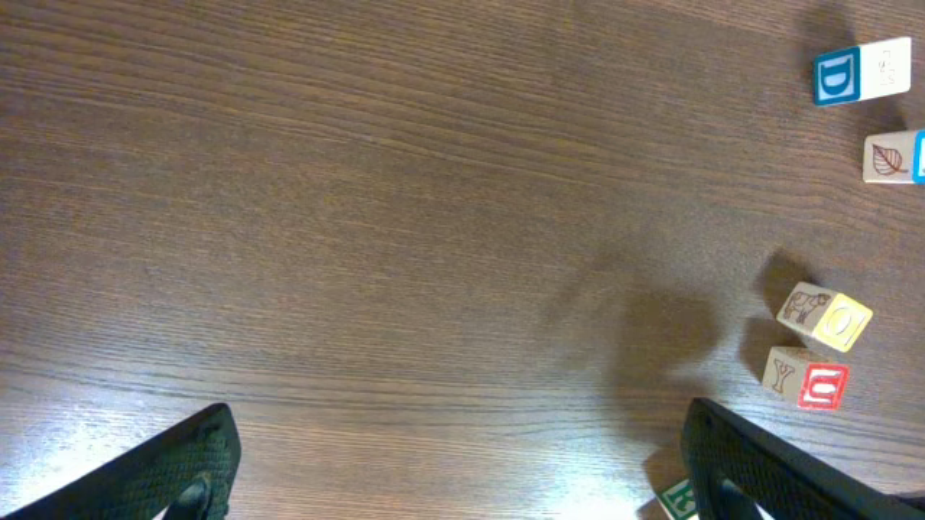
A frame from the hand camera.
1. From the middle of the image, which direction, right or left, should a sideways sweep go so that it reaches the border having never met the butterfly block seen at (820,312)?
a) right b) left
b
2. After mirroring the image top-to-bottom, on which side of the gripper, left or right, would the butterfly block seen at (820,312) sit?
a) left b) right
b
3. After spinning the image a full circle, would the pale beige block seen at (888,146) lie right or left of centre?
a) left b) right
b
